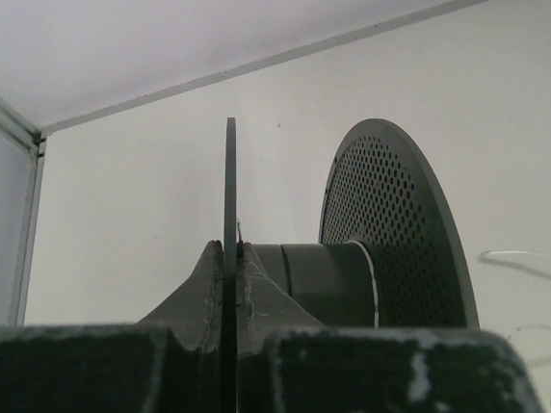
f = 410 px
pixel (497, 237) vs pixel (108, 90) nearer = Pixel (497, 237)
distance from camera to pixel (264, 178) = 19.5 inches
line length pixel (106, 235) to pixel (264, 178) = 8.3 inches
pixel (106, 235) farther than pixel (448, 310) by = 14.9 inches
